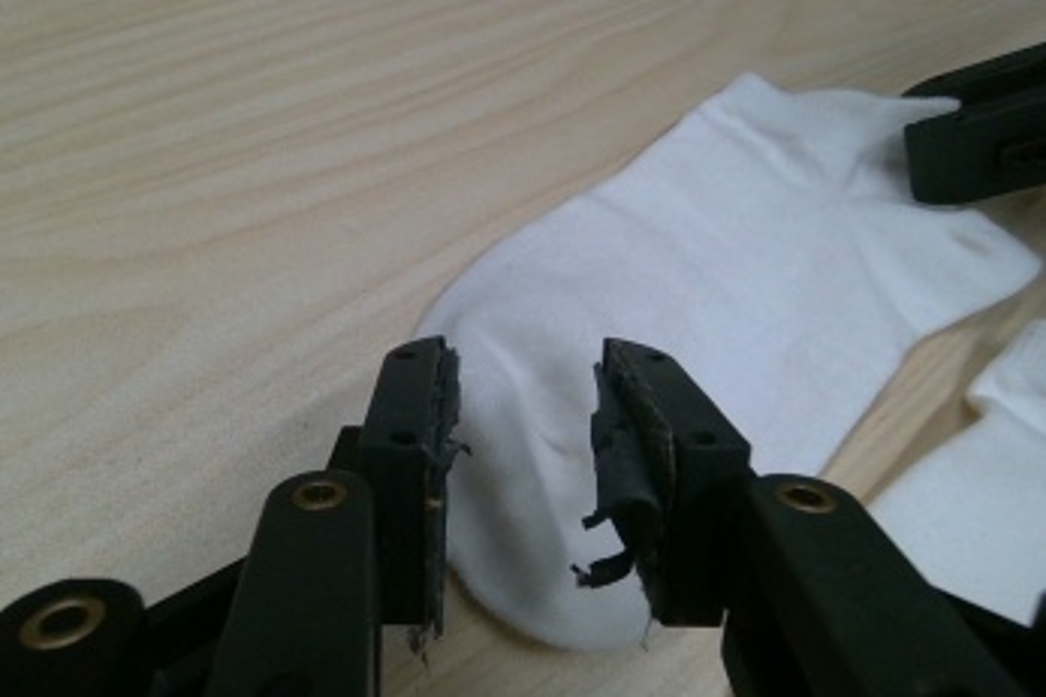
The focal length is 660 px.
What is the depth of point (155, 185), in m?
0.140
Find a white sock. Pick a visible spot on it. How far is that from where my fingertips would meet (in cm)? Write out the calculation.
Where the fingertips would meet: pixel (526, 405), depth ~ 11.4 cm
White sock: pixel (752, 254), depth ~ 16.2 cm
Ahead = object depth - fingertip depth = 16.2 - 11.4 = 4.8 cm
Right of the fingertips ~ 6.0 cm
Down from the fingertips ~ -3.4 cm
Distance = sqrt(ahead**2 + right**2 + down**2) = sqrt(4.8**2 + 6.0**2 + (-3.4)**2) = 8.4 cm
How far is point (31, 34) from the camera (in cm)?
15.3
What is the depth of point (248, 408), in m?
0.120
